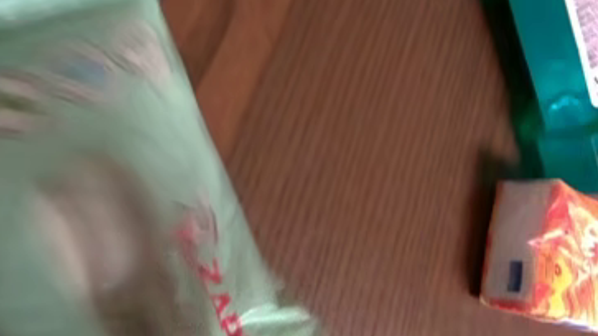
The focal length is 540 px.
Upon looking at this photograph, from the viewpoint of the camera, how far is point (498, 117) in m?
0.250

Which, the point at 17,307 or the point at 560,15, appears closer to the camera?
the point at 17,307

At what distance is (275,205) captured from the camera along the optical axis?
0.551 ft

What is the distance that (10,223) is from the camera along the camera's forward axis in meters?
0.093

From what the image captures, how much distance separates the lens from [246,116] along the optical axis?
0.163 m

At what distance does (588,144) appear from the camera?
0.242 meters

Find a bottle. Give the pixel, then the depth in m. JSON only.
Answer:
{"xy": [580, 30], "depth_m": 0.231}

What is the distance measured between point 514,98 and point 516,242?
0.072 metres

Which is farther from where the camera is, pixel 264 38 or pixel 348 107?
pixel 348 107

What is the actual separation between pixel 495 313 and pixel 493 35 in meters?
0.120

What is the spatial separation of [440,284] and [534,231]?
1.55 inches

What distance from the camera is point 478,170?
0.781 ft

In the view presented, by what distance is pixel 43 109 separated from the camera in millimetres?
101

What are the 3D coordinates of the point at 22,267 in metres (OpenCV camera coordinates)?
(-0.051, 0.018, 0.091)

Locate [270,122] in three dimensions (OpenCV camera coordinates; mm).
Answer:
(-9, -14, 169)

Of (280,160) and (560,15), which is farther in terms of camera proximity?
(560,15)

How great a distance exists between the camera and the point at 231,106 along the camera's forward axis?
0.160 metres

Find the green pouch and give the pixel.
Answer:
(63, 228)
